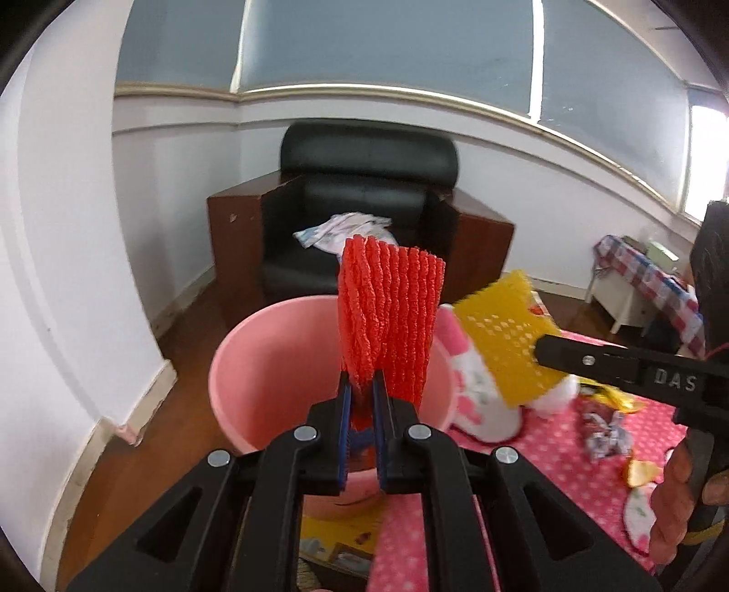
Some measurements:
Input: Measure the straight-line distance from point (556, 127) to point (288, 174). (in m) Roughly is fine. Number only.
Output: 1.43
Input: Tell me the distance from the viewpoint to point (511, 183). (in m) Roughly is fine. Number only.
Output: 1.26
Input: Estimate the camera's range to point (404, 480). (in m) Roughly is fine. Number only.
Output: 0.06
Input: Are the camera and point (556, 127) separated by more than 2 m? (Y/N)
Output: N
